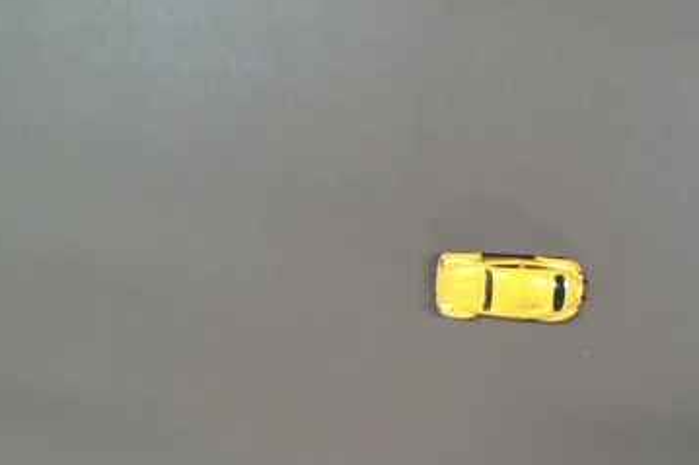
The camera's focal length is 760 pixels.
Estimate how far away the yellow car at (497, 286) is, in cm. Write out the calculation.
Physical size ≈ 10.3 cm
Endpoints: (436, 284), (582, 290)
Size in the image = √((582 - 436)² + (290 - 284)²) = 146 px
Depth = focal length · physical size / size in the image = 760 · 10.3 / 146 = 53.6 cm
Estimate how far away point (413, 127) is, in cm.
54.1
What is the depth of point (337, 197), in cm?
55.3
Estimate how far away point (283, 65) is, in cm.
53.6
